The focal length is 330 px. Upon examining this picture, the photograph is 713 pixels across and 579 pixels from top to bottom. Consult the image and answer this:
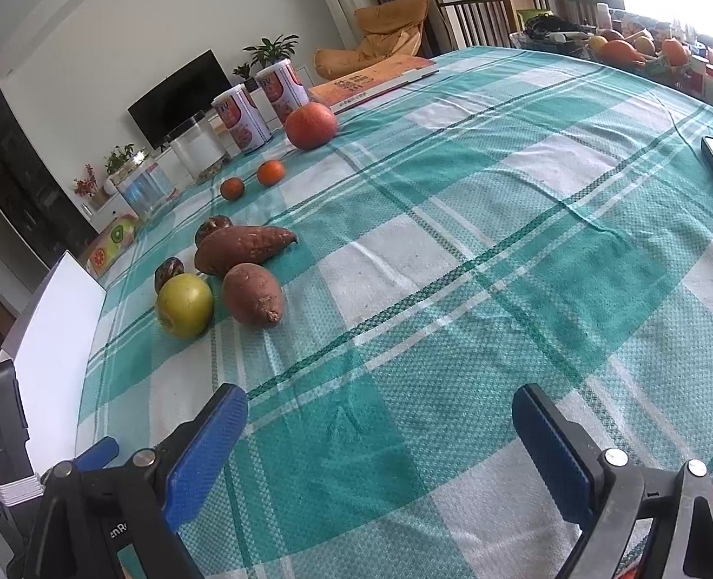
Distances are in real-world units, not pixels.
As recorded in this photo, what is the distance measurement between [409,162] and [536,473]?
27.2cm

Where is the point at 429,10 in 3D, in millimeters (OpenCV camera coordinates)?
(470, -1972, 1690)

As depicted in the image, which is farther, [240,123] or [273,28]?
[273,28]

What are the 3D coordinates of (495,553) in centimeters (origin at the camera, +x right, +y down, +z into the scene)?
(5.1, 10.1, 8.9)

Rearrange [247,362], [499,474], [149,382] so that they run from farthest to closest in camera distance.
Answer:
[149,382] > [247,362] > [499,474]

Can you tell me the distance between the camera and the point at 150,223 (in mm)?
531

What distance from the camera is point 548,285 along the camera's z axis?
156 millimetres

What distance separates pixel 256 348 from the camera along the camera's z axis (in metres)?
0.212

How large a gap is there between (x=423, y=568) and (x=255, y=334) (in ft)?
0.582

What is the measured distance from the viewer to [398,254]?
21.8 centimetres

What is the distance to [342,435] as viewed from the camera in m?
0.150

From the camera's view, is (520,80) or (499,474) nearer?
(499,474)

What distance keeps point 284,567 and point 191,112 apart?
3.058m

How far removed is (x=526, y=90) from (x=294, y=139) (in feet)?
1.014

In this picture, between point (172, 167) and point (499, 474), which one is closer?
point (499, 474)

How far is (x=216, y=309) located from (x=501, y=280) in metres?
0.215

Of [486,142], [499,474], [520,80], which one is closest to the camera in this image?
[499,474]

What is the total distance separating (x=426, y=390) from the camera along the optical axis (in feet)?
0.487

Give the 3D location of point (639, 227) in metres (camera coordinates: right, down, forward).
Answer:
(0.175, -0.040, 0.149)

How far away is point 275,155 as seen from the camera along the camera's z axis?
0.461 meters

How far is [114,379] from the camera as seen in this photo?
26.8cm

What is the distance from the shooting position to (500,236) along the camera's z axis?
0.192 meters

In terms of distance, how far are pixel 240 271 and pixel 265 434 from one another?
10.6cm
